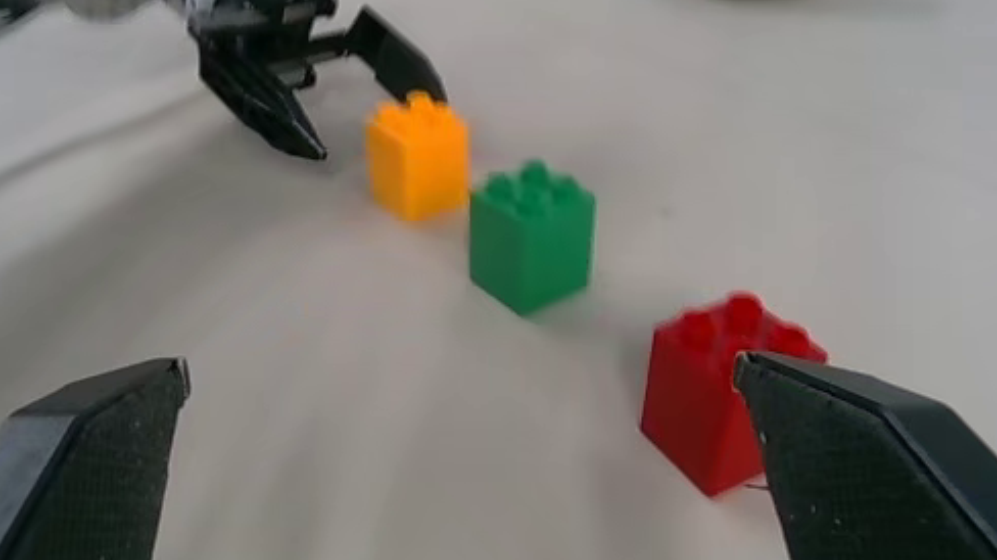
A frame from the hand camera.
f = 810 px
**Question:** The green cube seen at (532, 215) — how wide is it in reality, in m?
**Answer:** about 0.04m

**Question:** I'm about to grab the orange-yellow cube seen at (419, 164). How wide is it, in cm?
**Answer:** about 4cm

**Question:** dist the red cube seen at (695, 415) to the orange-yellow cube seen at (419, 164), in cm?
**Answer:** about 16cm

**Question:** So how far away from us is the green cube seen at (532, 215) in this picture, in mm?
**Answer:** about 262mm

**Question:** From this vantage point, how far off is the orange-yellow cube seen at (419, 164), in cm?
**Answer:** about 32cm

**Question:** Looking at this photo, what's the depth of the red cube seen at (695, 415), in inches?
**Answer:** about 8in

